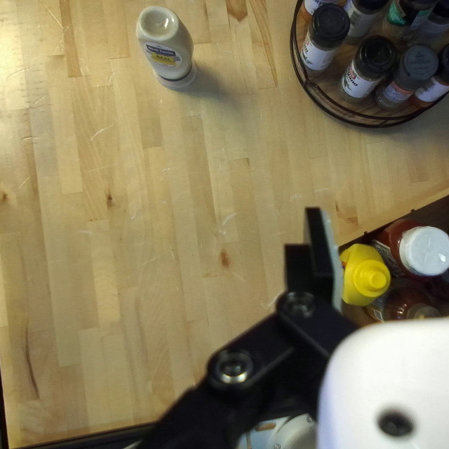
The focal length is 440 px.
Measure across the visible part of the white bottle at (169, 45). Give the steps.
Actual size ≈ 5.9 cm
Opposite edges: (146, 57), (190, 35)
Apparent size = √((190 − 146)² + (57 − 35)²) = 49 px
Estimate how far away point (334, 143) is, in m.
0.62
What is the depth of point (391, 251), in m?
0.49
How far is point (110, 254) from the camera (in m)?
0.58
